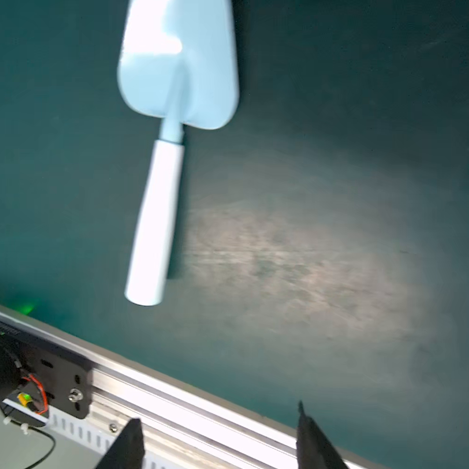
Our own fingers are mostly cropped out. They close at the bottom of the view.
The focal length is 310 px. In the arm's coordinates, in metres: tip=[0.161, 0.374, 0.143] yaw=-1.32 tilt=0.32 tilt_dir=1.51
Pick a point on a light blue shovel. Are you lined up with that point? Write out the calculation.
Light blue shovel: pixel (177, 71)
Spot straight below the gripper: (280, 273)
Gap right in the picture: about -0.066 m
Gap up in the picture: about 0.113 m
Picture right, in the arm's axes = (cos(yaw), sin(yaw)) = (cos(-1.32), sin(-1.32)) = (0.248, -0.969)
Picture up, in the arm's axes = (-sin(yaw), cos(yaw)) = (0.969, 0.248)
Move = gap right * picture right + gap up * picture up = -0.066 * (0.248, -0.969) + 0.113 * (0.969, 0.248) = (0.093, 0.092) m
Target = tip + move = (0.161, 0.374) + (0.093, 0.092) = (0.254, 0.466) m
Distance to move = sqrt(0.093^2 + 0.092^2) = 0.131 m
Lined up (within 0.02 m)? 0.131 >= 0.02, so no
